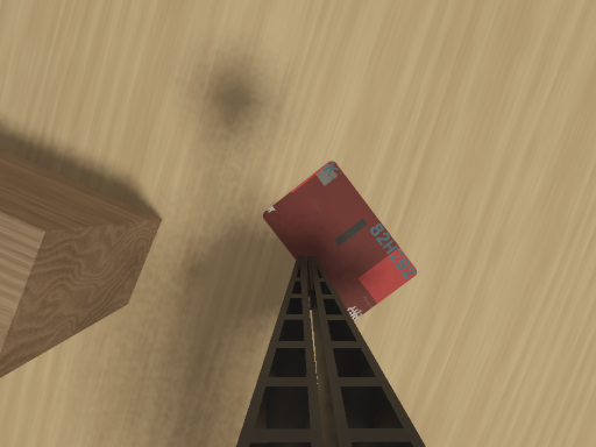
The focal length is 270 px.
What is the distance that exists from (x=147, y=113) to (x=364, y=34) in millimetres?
134

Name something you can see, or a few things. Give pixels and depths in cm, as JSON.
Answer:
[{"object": "card", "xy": [341, 239], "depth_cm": 16.0}]

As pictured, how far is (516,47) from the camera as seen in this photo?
0.500ft

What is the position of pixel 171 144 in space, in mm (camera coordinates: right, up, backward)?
(-75, 46, -158)

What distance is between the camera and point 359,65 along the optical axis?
0.504ft

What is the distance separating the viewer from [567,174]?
0.157 meters

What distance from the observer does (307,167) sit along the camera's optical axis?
0.158m

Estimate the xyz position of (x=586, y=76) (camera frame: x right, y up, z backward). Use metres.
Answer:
(0.165, 0.084, -0.153)

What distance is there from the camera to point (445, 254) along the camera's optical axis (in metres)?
0.161

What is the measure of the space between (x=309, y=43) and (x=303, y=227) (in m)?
0.106

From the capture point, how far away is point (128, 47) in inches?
6.07

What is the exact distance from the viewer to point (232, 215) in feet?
0.527

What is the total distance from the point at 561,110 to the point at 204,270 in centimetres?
23.0

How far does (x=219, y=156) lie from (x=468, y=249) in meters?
0.159

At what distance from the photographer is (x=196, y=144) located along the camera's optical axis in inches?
6.21
